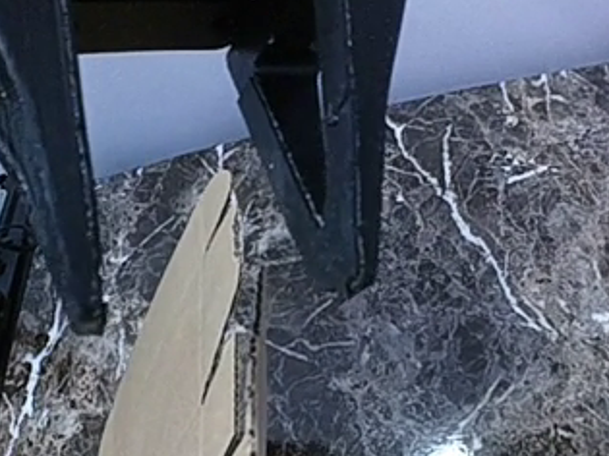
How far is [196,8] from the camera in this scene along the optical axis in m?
0.15

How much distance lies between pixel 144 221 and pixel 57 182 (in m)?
0.52

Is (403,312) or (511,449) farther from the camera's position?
(403,312)

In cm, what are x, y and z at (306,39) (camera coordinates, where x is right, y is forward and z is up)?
(0.1, 13.7, 4.0)

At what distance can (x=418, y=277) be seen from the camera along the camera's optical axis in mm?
480

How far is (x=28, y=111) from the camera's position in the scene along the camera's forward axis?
0.09 metres

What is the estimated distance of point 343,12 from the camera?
110 mm

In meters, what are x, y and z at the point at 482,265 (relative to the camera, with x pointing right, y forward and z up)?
(0.130, 0.473, -0.026)

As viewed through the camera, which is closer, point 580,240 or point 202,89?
point 580,240

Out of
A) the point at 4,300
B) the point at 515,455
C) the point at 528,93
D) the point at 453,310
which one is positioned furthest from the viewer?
the point at 528,93

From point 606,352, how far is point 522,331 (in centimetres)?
5.9

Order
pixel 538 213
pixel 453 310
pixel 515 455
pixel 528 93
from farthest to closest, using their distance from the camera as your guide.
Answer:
pixel 528 93 → pixel 538 213 → pixel 453 310 → pixel 515 455

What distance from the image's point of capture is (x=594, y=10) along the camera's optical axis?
0.62 metres

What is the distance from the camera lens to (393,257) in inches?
19.60

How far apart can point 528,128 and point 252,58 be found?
1.529 feet

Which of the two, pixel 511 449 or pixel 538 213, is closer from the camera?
pixel 511 449

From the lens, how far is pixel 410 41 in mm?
633

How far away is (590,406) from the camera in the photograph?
379mm

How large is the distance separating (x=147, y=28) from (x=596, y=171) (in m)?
0.46

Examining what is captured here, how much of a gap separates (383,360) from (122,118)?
371 millimetres

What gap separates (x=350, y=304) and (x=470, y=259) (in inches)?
3.73

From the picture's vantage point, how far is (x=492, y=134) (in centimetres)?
56.9

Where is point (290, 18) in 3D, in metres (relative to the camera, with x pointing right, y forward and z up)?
(-0.002, 0.133, 0.044)
